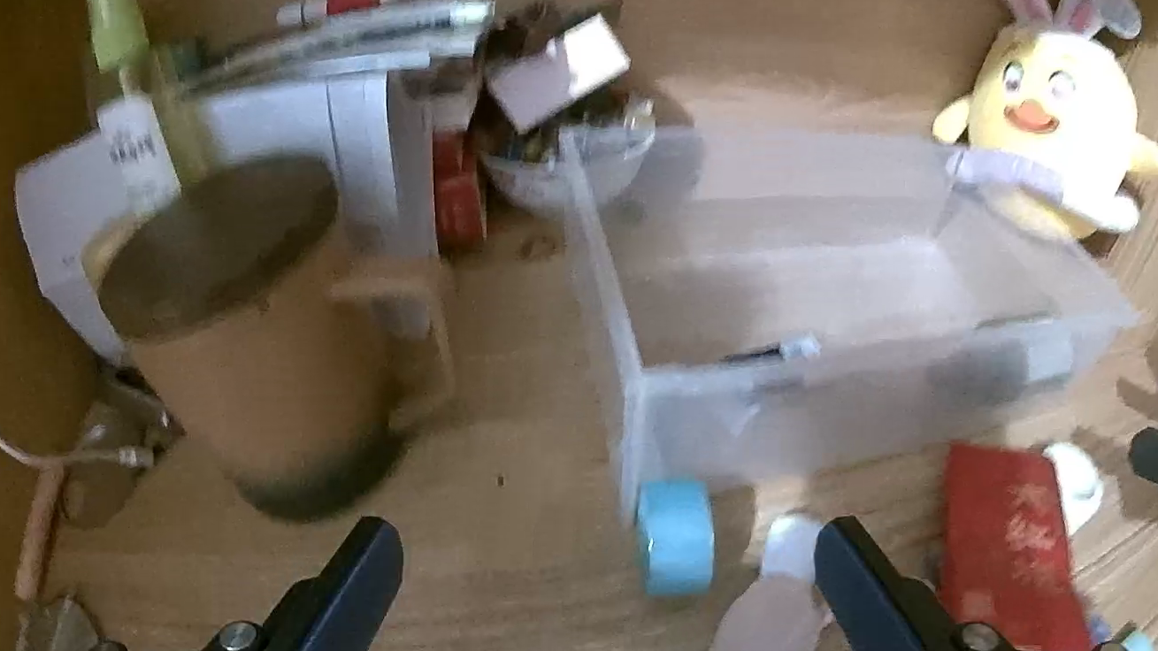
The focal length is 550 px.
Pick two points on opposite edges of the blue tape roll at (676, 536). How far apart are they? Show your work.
Actual span ~ 3.6 cm
Edge pixels: (671, 480), (679, 595)
Span in pixels = sqrt((679 - 671)**2 + (595 - 480)**2) = 115 px
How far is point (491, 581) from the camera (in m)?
0.179
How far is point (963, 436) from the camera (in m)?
0.218
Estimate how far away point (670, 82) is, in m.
0.338
